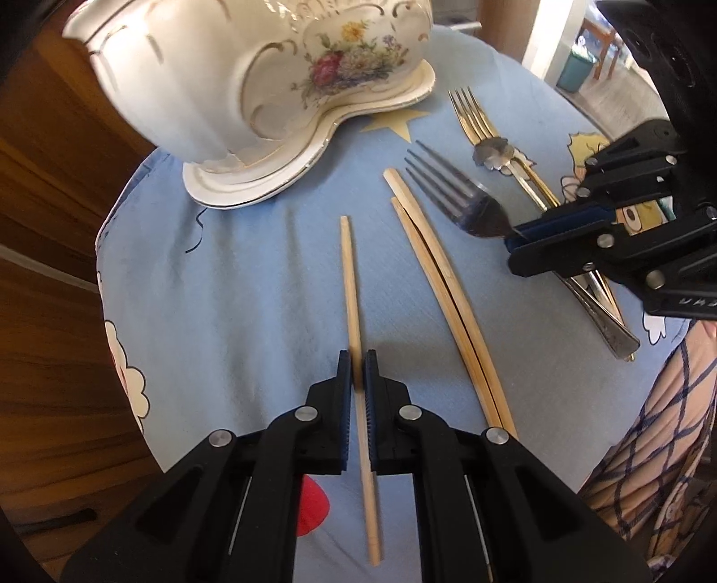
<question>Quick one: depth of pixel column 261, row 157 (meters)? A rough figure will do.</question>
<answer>0.12</answer>
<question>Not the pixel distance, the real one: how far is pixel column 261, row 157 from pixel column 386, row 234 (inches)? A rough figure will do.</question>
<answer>3</answer>
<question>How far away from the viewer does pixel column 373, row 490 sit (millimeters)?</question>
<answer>108</answer>
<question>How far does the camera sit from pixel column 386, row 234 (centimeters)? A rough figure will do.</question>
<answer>14</answer>
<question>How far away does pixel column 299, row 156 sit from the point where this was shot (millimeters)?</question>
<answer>130</answer>
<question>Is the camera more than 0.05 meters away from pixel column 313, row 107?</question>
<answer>Yes</answer>
